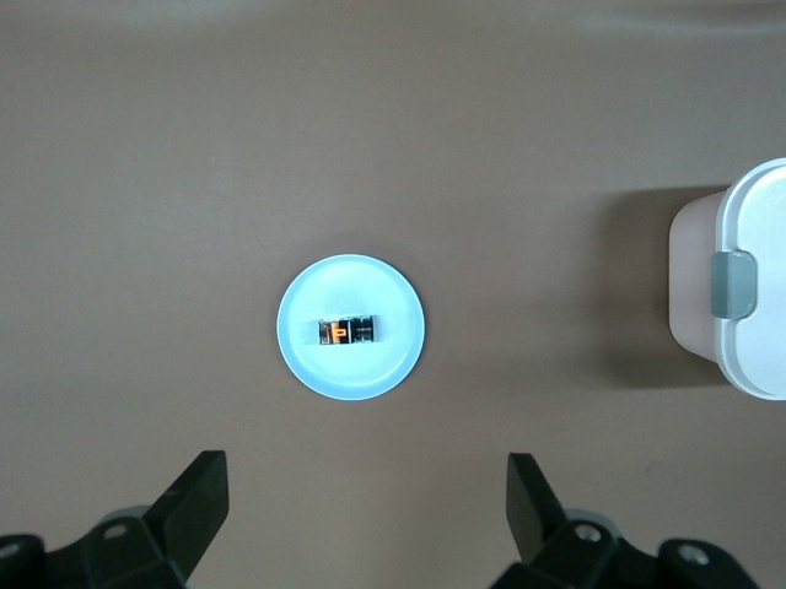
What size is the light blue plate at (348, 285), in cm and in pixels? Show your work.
Actual size ≈ 18.7 cm
Edge pixels: (276, 327), (424, 327)
Size in pixels = 424 - 276 = 148 px
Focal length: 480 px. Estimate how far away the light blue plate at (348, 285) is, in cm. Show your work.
Distance from the camera = focal length × actual size / size in pixels = 480 × 18.7 / 148 = 60.6 cm
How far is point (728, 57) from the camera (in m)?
0.587
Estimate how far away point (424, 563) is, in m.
0.646
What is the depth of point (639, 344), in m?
0.619
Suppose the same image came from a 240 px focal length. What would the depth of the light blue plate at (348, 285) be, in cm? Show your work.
Distance from the camera = focal length × actual size / size in pixels = 240 × 18.7 / 148 = 30.3 cm
